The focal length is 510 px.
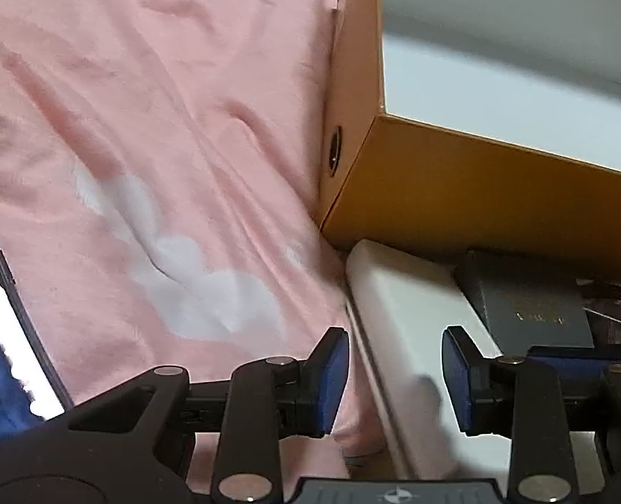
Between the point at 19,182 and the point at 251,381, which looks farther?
the point at 19,182

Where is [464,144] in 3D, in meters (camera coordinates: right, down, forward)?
(0.062, -0.044, 0.198)

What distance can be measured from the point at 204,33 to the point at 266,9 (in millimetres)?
50

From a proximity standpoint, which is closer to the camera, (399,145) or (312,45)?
(399,145)

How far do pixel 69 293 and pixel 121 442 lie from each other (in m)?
0.102

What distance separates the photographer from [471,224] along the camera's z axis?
254mm

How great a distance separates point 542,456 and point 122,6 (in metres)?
0.381

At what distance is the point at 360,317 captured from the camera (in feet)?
0.792

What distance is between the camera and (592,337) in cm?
25.4

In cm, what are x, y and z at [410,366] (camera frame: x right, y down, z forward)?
(3.8, 4.5, 19.1)

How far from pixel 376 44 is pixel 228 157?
11.6 centimetres

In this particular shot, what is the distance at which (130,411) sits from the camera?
8.9 cm

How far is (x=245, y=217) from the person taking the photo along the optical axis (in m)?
0.253

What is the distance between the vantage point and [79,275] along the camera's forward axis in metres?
0.164

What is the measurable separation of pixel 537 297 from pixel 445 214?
7.5cm

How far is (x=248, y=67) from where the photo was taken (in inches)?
12.59

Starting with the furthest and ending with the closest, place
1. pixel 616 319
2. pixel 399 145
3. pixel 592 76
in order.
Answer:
1. pixel 592 76
2. pixel 616 319
3. pixel 399 145

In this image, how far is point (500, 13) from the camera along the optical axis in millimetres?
358

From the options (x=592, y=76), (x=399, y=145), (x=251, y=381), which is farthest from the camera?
(x=592, y=76)

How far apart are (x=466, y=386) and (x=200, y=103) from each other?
0.849ft

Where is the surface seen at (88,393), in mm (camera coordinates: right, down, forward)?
(-71, 44, 145)

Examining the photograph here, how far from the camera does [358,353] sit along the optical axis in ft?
0.759

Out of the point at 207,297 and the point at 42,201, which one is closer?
the point at 42,201
